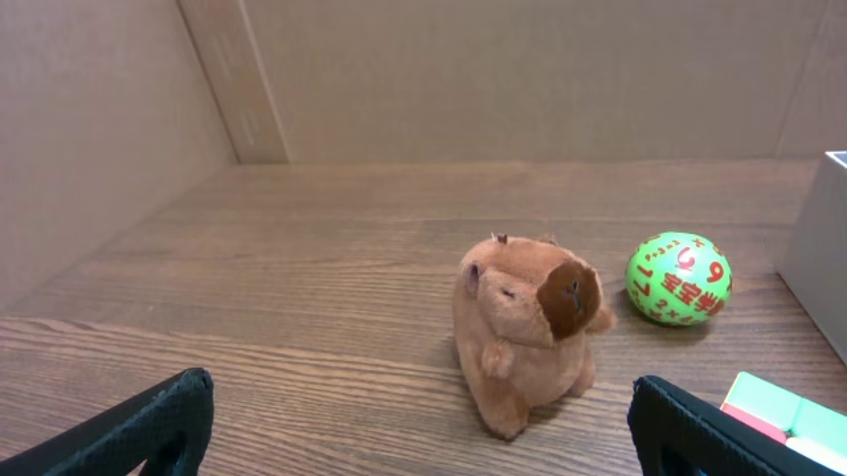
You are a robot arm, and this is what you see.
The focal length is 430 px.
Rotating the image by a full turn, which half holds the green ball, right or left?
Answer:
Right.
In the image, which direction should the brown plush animal be nudged to increase its distance from the green ball, right or left?
Answer:
Left.
